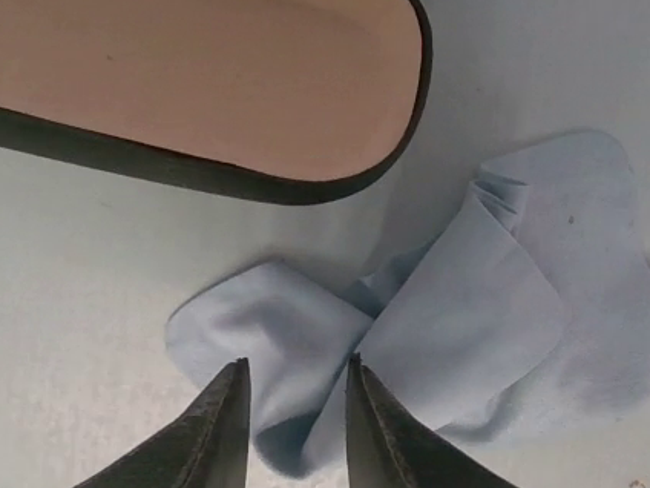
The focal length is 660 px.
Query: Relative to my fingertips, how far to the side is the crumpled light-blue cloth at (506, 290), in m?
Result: Estimate: 0.050 m right.
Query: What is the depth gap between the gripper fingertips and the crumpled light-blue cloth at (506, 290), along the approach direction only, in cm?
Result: I'd say 2.0 cm.
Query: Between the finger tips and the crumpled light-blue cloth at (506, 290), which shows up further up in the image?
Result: The crumpled light-blue cloth at (506, 290) is further up in the image.
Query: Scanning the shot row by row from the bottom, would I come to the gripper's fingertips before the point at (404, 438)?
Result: No.
